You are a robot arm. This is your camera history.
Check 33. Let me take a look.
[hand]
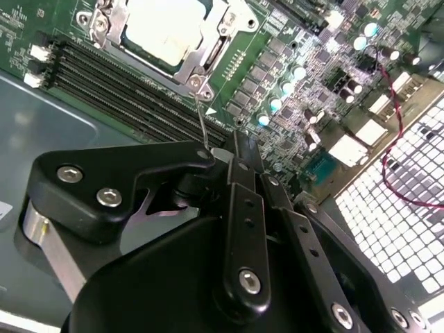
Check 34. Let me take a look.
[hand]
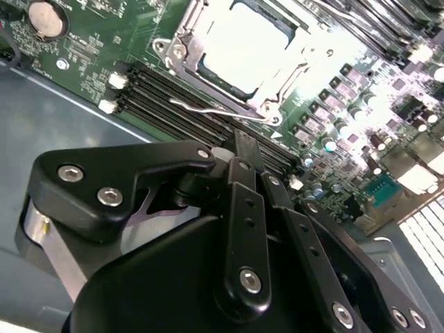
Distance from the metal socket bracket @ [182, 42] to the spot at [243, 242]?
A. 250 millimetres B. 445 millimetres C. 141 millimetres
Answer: C
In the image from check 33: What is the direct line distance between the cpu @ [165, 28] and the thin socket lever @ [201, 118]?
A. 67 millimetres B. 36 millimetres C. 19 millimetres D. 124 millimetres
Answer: A
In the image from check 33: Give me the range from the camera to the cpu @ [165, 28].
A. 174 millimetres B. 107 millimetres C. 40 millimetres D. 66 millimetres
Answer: A
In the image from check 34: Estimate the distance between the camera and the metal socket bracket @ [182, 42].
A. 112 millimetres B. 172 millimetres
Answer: B
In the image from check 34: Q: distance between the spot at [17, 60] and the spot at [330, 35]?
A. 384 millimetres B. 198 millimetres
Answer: B
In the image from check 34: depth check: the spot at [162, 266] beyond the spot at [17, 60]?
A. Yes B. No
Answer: B
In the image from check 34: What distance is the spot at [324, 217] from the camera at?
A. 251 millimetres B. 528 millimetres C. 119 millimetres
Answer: C
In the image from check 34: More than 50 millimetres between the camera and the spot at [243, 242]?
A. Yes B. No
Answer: A
